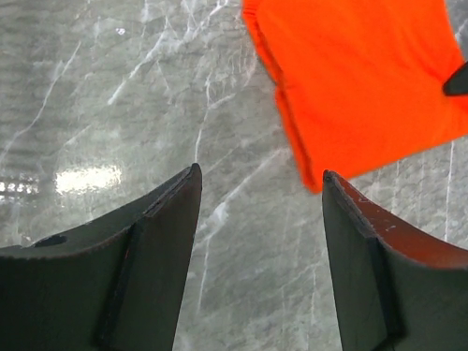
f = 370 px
Prompt: fingertips—the cloth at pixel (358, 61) distance, in centimeters?
Response: ~27.1 cm

